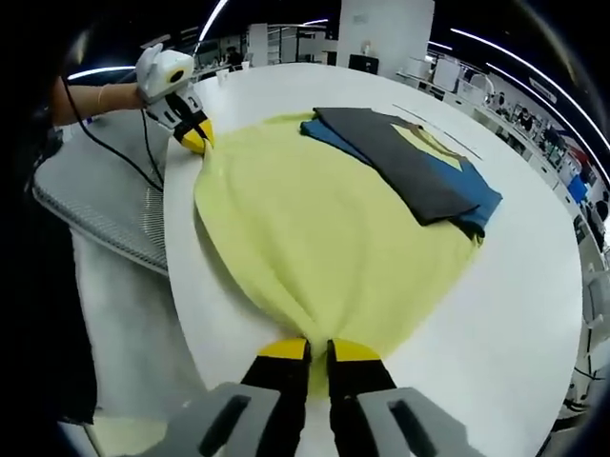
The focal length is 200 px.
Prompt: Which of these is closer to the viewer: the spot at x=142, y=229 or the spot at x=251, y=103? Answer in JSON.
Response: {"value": "spot at x=142, y=229"}

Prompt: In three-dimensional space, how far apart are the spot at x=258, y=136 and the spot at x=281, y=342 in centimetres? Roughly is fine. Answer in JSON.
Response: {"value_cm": 28}

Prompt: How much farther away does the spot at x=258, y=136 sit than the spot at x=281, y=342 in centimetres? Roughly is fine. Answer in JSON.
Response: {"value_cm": 17}

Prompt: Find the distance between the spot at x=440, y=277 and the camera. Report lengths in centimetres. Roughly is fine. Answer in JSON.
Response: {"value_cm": 15}

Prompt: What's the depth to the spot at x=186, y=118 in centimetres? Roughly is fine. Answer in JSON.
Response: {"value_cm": 20}

